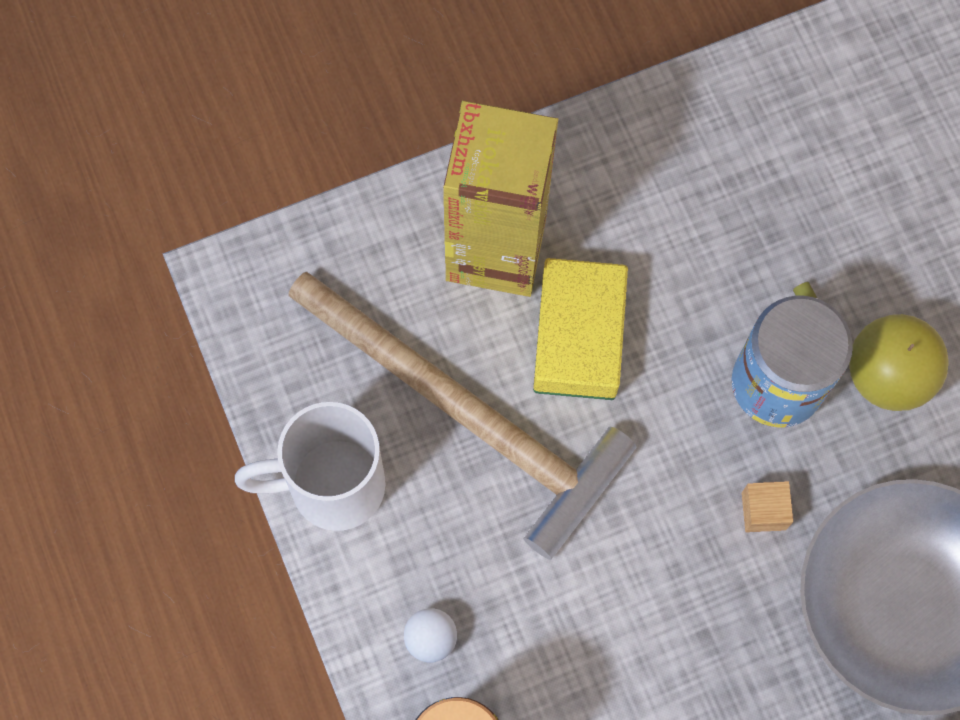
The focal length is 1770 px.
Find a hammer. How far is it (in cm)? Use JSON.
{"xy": [480, 418], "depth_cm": 136.4}
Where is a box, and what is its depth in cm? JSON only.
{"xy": [497, 197], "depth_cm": 123.4}
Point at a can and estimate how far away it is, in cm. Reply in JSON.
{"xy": [791, 361], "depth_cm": 129.1}
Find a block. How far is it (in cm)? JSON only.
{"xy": [767, 507], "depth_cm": 133.9}
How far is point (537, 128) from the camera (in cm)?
124.8
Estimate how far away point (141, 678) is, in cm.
206.5
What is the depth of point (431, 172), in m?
1.45
